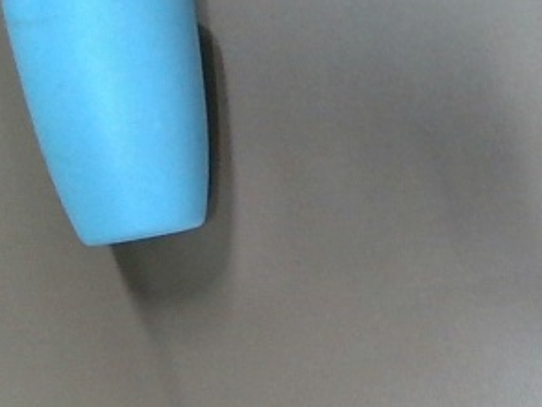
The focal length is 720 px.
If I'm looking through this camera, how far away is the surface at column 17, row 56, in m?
It's roughly 0.316 m from the lens.
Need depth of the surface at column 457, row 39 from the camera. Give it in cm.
31.5 cm from the camera.
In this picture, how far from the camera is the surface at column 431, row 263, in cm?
The camera is 31.2 cm from the surface at column 431, row 263.
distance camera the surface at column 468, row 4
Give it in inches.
Maybe 12.4 in.
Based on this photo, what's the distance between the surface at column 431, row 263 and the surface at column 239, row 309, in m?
approx 0.093 m
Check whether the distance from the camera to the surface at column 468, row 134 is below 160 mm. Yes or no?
no
